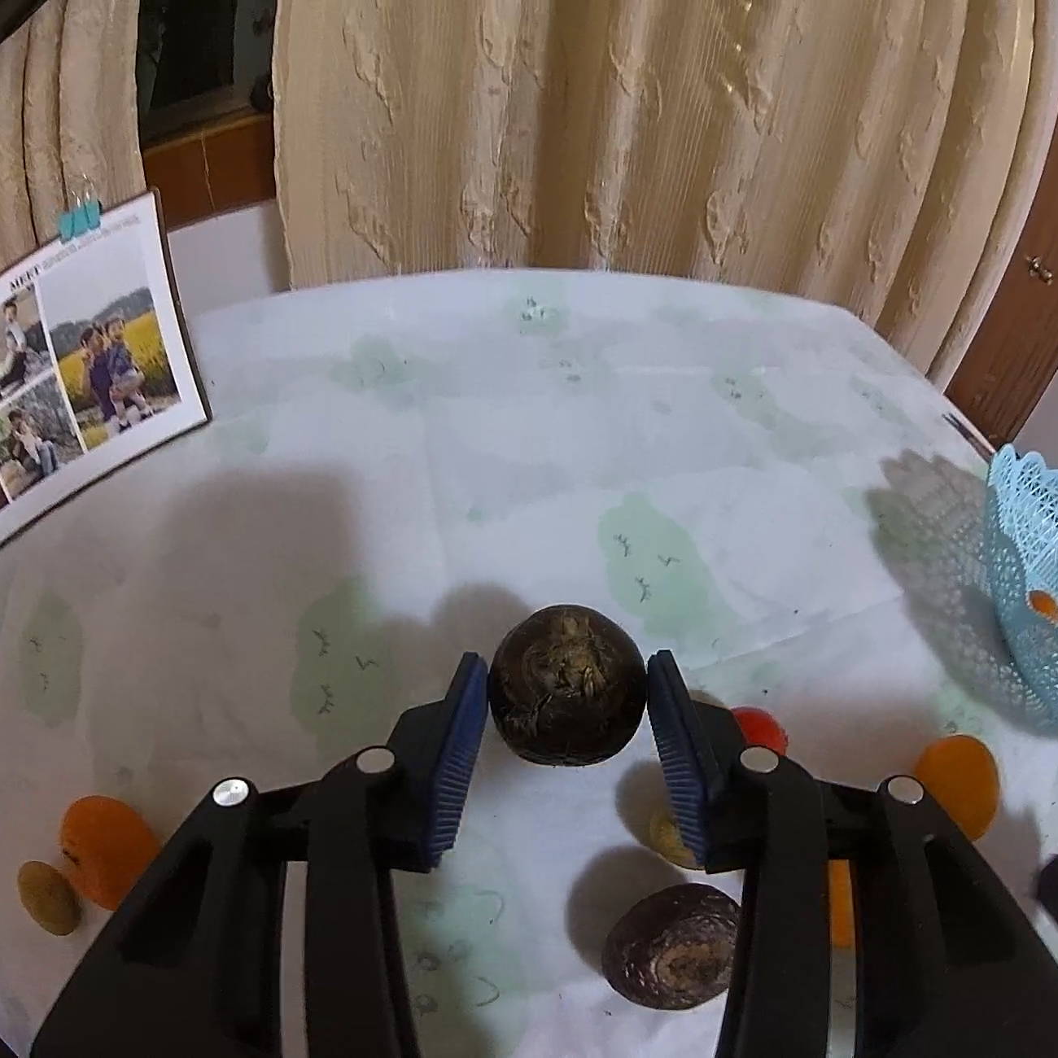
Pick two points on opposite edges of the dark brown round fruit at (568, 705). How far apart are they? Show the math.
Real span ≈ 4.1 cm
Edges: (568, 604), (568, 767)
Apparent span = 767 − 604 = 163 px
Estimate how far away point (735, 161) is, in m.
0.430
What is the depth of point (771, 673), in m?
0.172
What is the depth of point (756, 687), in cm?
16.8
